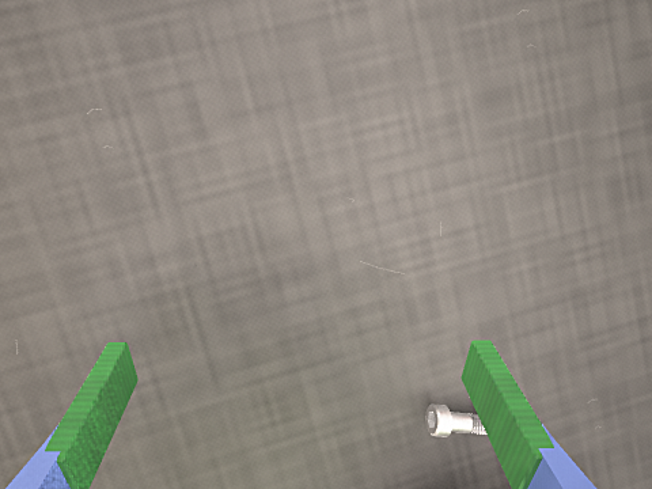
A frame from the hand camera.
The point at (524, 254) appears at a camera distance of 17.2 cm.
The scene depth at the bolt at (451, 421) is 16.0 cm.
The point at (194, 158) is at a depth of 14.4 cm.
The actual distance between the point at (584, 314) and the bolt at (451, 421) is close to 7.8 cm.
Comparing the point at (584, 314) and the point at (59, 65), the smaller distance from the camera belongs to the point at (59, 65).
The z-distance from the camera to the point at (447, 224) is 16.5 cm.
The distance separating the point at (160, 186) and the point at (194, 158) is roughly 1.7 cm.
